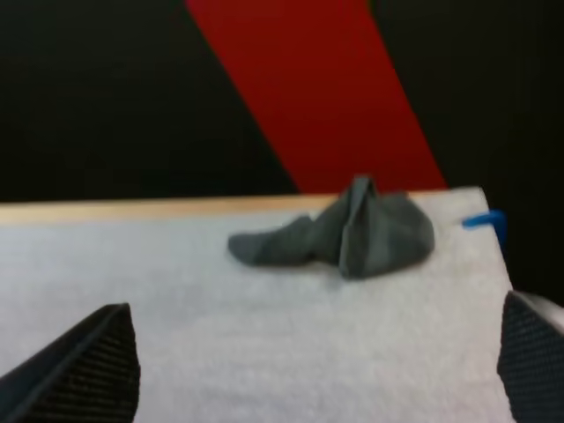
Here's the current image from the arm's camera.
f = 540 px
Query: Of point (392, 144) and point (378, 293), which is a longer way from the camera?
Result: point (392, 144)
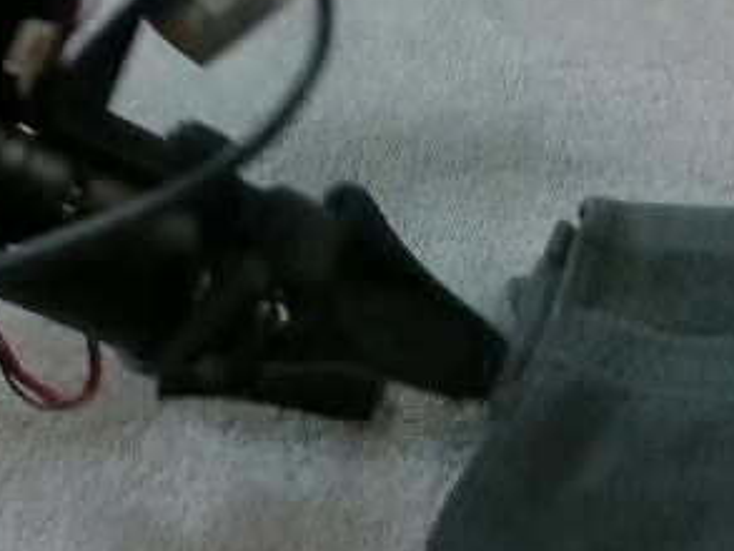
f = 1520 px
Query: Of point (311, 529) and point (141, 341), which is a longer way from the camera?
Result: point (311, 529)
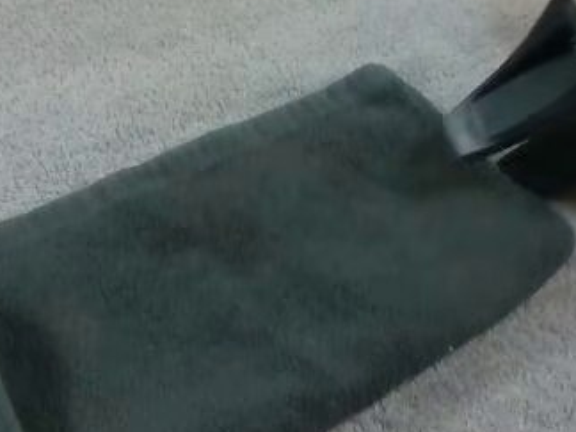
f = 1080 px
Query: Of point (427, 66) and point (116, 175), which is a longer way from the camera?
Result: point (427, 66)
